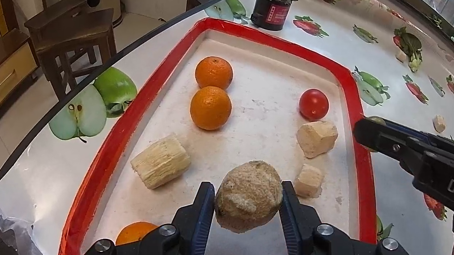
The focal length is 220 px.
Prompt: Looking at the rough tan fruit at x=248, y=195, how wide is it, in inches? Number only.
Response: 1.4

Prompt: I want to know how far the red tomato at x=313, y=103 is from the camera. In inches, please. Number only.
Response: 8.2

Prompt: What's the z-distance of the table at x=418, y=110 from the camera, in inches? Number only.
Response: 12.6

